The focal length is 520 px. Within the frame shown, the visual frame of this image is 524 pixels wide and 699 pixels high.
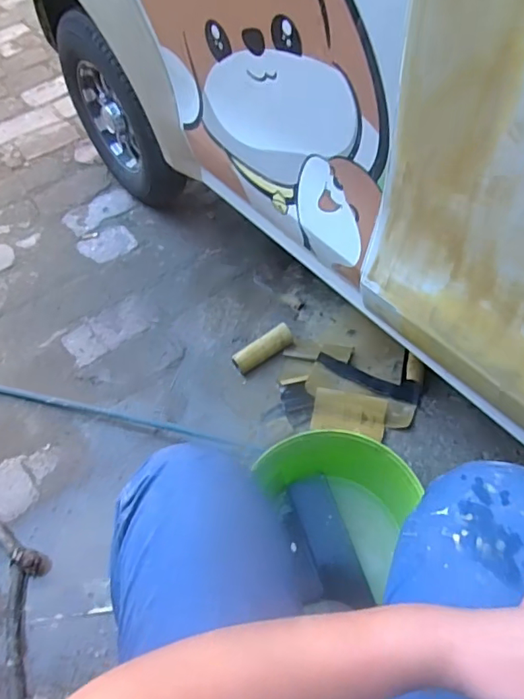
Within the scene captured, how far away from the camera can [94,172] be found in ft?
4.767

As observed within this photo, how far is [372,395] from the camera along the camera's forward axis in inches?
41.07

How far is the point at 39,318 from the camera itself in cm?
124.4

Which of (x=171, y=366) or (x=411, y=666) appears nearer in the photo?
(x=411, y=666)

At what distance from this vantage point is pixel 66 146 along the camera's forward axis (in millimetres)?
1518

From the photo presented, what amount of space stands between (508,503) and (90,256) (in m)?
1.130

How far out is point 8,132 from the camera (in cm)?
158.0

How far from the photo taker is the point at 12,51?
1.799 meters

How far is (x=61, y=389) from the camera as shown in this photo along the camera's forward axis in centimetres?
114.4

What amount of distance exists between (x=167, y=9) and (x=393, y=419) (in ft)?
2.617

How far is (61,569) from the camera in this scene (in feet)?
3.129

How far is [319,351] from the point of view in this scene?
109.9 cm

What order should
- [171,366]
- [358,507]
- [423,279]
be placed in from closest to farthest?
[423,279]
[358,507]
[171,366]

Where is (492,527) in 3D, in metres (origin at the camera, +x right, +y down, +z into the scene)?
(0.211, 0.163, 0.479)

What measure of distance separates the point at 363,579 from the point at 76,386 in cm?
70.4

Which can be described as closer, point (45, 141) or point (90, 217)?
point (90, 217)

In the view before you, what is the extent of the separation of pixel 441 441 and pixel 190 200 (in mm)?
860

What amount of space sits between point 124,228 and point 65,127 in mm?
449

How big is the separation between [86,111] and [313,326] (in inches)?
31.62

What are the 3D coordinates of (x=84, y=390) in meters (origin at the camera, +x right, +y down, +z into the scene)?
(-0.383, 0.089, 1.128)

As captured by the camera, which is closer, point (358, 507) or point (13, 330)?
point (358, 507)

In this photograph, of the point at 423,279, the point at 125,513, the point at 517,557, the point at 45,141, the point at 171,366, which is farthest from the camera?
the point at 45,141

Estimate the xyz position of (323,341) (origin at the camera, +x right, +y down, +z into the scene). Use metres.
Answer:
(0.136, -0.017, 1.150)
